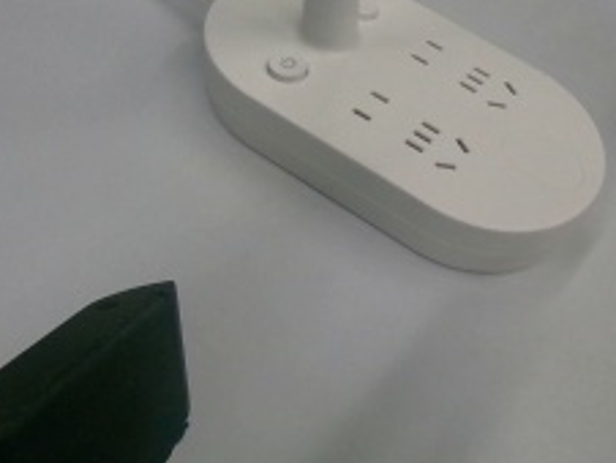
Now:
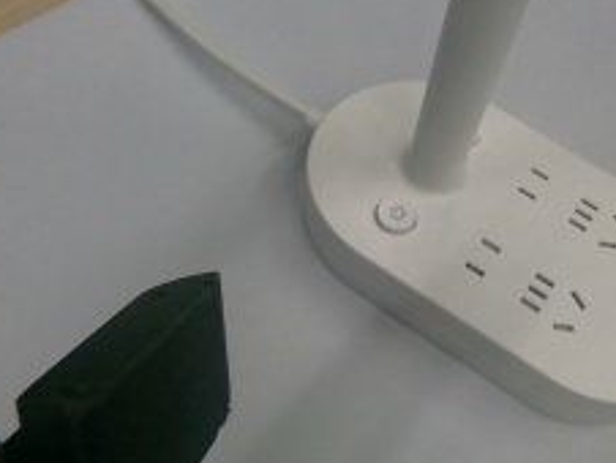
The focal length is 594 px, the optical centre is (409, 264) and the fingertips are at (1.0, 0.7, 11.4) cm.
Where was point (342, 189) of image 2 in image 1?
[235, 42]
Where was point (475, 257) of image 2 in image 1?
[363, 105]
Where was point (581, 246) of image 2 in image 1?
[470, 104]
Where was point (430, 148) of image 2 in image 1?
[318, 4]
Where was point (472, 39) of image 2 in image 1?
out of view
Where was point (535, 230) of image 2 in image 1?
[425, 87]
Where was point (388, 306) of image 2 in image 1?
[283, 161]
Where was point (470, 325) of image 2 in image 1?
[352, 159]
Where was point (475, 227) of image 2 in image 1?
[365, 81]
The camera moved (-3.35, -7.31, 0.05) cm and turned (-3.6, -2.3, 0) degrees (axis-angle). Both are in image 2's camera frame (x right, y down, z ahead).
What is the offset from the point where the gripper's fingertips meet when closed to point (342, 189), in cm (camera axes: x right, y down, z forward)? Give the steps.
Same point in image 1: (235, 42)
Lens distortion: small
Without the rotation = (235, 42) rotated by (3.6, 2.3, 0) degrees = (256, 1)
Disparity in y = 1 - 189 = -188 px
Pixels from centre = 1 - 264 = -263 px
Depth = (focal length * move down - pixels from centre * move ahead) / disparity = (594 * (-7.31) - (-263) * 0.05) / (-188) = (-4342.14 - (-13.15)) / (-188) = -4328.99 / (-188) = 23.0 cm
Right of the camera = (x - centre x) * depth / focal length = (342 - 409) * 23.0 / 594 = -2.6 cm
Down from the camera = (y - centre y) * depth / focal length = (189 - 264) * 23.0 / 594 = -2.9 cm
Offset = (right, down, depth) - fingertips = (-2.6, -2.9, 23.0) - (1.0, 0.7, 11.4) = (-3.6, -3.6, 11.6) cm
Is that point where the fingertips would close? no
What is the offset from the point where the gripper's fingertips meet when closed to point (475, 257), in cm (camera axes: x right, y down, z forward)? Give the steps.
Same point in image 1: (363, 105)
Lens distortion: small
Without the rotation = (363, 105) rotated by (3.6, 2.3, 0) degrees = (386, 65)
Disparity in y = 65 - 257 = -192 px
Pixels from centre = 65 - 264 = -199 px
Depth = (focal length * move down - pixels from centre * move ahead) / disparity = (594 * (-7.31) - (-199) * 0.05) / (-192) = (-4342.14 - (-9.95)) / (-192) = -4332.19 / (-192) = 22.6 cm
Right of the camera = (x - centre x) * depth / focal length = (475 - 409) * 22.6 / 594 = 2.5 cm
Down from the camera = (y - centre y) * depth / focal length = (257 - 264) * 22.6 / 594 = -0.3 cm
Offset = (right, down, depth) - fingertips = (2.5, -0.3, 22.6) - (1.0, 0.7, 11.4) = (1.5, -1.0, 11.2) cm
Is that point where the fingertips would close? no
